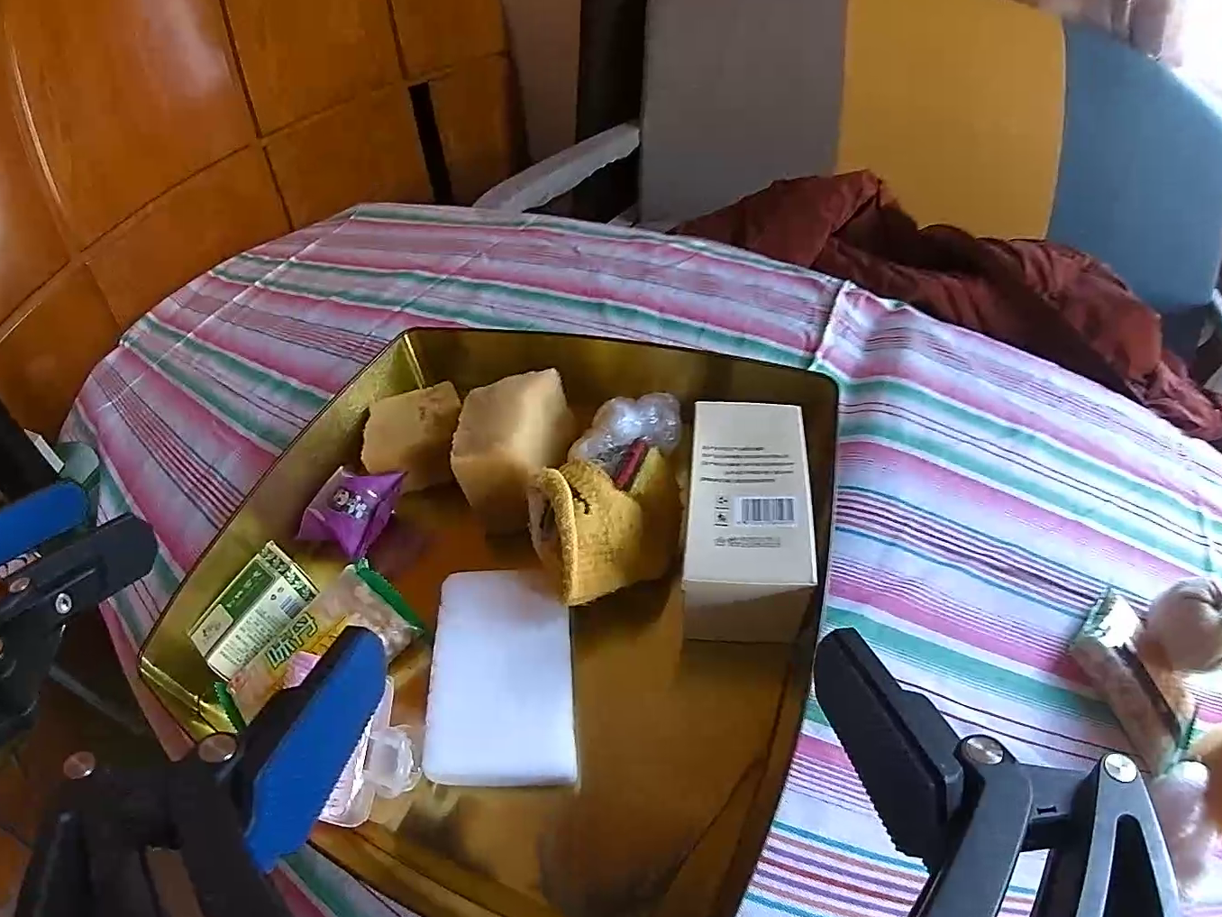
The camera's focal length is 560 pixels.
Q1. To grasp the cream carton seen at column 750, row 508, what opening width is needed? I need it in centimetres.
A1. My estimate is 4.9 cm.

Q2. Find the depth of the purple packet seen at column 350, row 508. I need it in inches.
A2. Roughly 10.7 in from the viewpoint.

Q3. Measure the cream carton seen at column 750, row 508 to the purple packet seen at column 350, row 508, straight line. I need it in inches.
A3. Close to 7.8 in.

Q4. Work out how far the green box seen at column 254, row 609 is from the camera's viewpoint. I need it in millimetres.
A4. Estimated at 228 mm.

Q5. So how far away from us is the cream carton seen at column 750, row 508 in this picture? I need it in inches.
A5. About 8.4 in from the camera.

